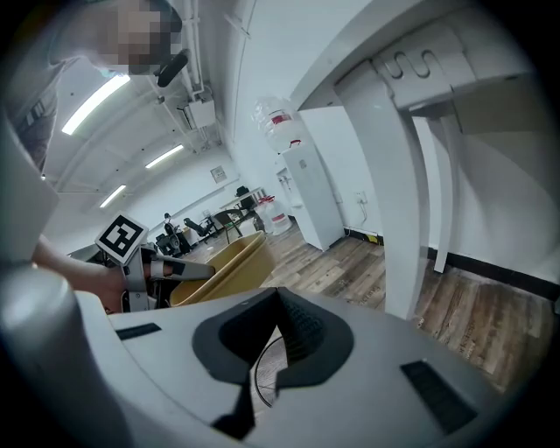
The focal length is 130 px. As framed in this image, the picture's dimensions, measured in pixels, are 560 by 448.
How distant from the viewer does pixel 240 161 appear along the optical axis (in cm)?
360.0

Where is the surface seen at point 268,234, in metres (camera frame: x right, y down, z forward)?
(-0.174, 0.226, 2.240)

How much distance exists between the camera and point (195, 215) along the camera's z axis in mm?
4666

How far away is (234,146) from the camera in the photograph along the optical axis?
10.718 feet

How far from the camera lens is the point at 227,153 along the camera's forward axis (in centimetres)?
472.3

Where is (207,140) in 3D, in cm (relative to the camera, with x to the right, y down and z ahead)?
(-255.6, -292.2, 401.4)

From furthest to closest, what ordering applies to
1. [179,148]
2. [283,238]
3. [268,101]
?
[179,148] > [283,238] > [268,101]

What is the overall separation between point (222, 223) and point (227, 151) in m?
3.732

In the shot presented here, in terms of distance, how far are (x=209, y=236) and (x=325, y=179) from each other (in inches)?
194.90

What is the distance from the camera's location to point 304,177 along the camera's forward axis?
36.99 inches

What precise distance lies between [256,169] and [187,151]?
354.8 cm

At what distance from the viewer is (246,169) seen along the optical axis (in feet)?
11.279

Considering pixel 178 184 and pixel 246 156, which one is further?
pixel 178 184

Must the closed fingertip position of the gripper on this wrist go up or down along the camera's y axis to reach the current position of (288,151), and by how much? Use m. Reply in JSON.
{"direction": "up", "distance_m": 0.551}

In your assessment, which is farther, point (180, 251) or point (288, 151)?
point (180, 251)

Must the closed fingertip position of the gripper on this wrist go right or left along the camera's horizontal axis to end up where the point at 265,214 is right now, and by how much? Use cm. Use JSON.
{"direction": "left", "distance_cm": 19.6}

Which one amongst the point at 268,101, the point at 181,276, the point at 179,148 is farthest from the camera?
the point at 179,148

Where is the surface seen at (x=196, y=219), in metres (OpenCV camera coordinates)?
(-3.215, -0.067, 4.695)

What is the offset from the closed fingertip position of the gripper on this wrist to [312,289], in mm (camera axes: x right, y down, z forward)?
(231, 390, 677)

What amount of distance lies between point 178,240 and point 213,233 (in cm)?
133.9

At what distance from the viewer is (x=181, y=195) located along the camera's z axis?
4369mm

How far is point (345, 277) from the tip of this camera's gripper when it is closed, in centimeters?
82.4

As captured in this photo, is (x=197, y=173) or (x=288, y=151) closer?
(x=288, y=151)

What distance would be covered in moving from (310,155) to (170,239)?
5.011 m

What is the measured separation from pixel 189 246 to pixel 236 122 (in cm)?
429.4

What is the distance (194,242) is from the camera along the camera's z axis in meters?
4.635

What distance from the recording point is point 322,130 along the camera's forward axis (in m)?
0.790
